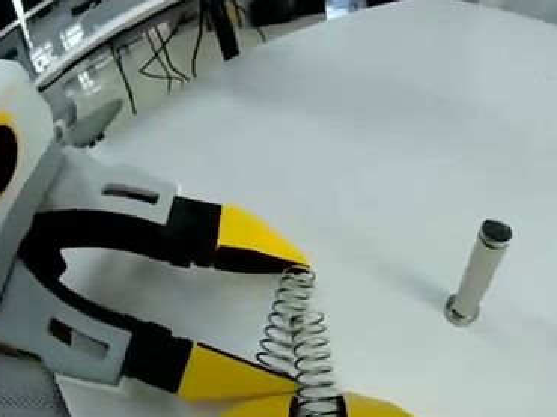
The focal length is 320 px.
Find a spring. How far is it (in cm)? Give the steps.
Location: (295, 345)
Edges: (257, 356), (329, 344)
Size in pixels = sqrt((329 - 257)**2 + (356 - 344)**2) = 73 px
True size ~ 3.3 cm
Depth = focal length * true size / size in pixels = 320 * 3.3 / 73 = 14.5 cm
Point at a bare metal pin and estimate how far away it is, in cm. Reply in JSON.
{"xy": [462, 307], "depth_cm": 12.5}
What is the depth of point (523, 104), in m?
0.24
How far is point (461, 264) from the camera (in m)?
0.15
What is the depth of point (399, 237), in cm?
16.9
